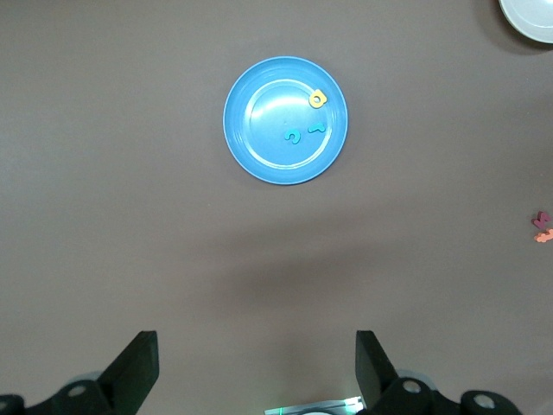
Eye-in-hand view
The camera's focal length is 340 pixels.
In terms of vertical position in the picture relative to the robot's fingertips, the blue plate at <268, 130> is further up.
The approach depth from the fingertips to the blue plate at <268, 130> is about 40 cm.
